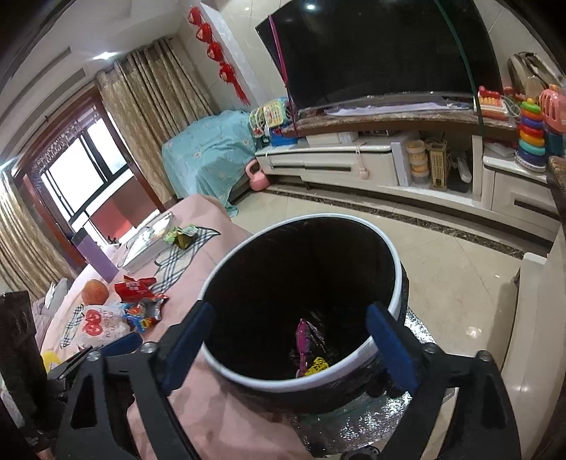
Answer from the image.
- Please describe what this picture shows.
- The picture shows a gripper positioned over a round black container with a pale rim on a cluttered pink-covered table, in a living room with curtained windows and a tiled floor.
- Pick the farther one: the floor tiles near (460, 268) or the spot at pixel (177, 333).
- The floor tiles near (460, 268).
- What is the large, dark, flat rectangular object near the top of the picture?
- A television
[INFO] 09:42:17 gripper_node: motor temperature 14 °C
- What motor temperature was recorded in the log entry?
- 14 °C
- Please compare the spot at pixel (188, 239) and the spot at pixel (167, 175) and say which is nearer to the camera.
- The spot at pixel (188, 239).
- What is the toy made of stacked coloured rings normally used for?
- Children's play and learning
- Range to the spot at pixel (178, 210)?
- Roughly 65 cm.
